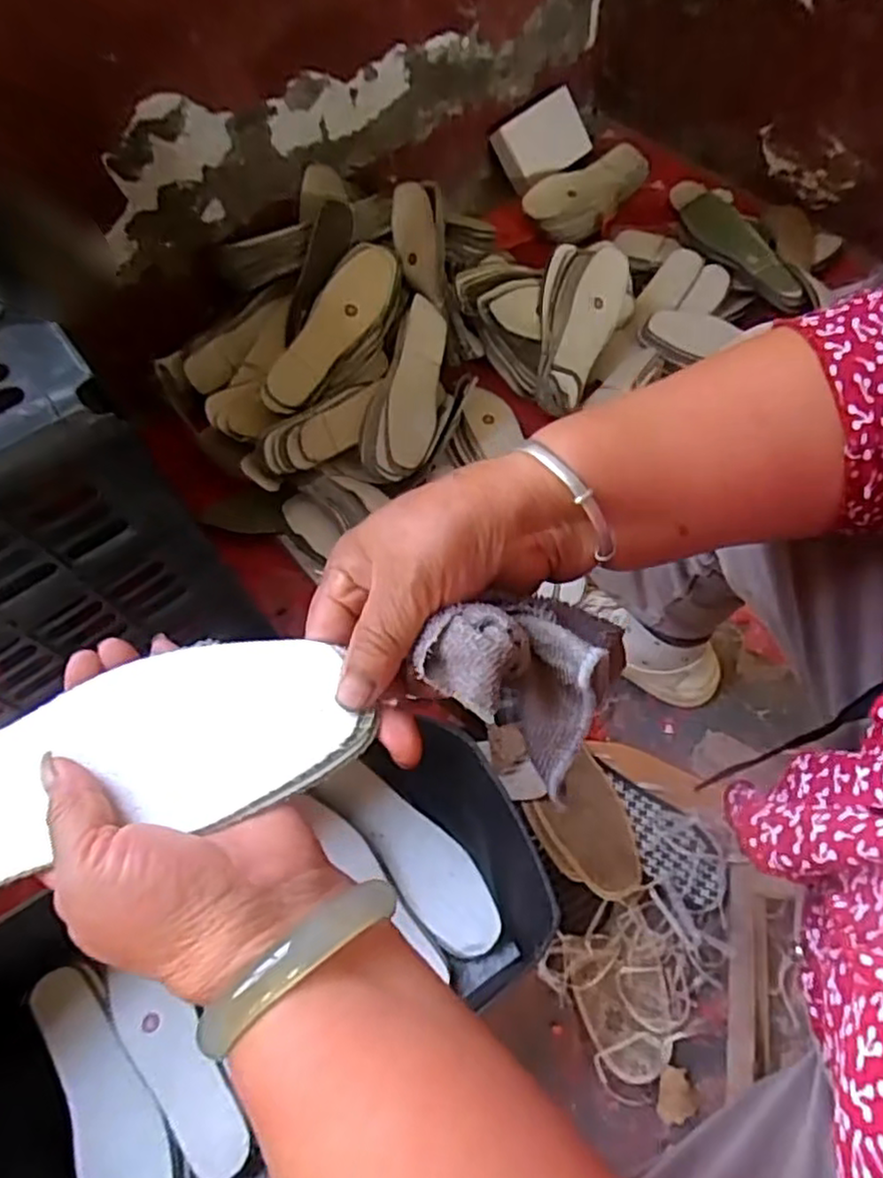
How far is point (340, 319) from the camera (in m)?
0.90
